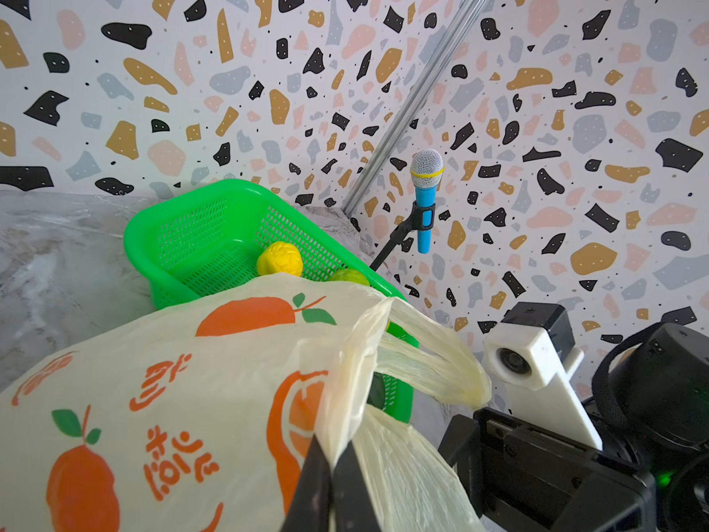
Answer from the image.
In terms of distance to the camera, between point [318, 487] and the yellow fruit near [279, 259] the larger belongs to the yellow fruit near [279, 259].
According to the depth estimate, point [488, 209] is 700 mm from the camera.
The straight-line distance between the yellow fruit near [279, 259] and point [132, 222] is 194 mm.
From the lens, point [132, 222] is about 303 mm away.
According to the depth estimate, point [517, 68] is 645 mm from the camera.
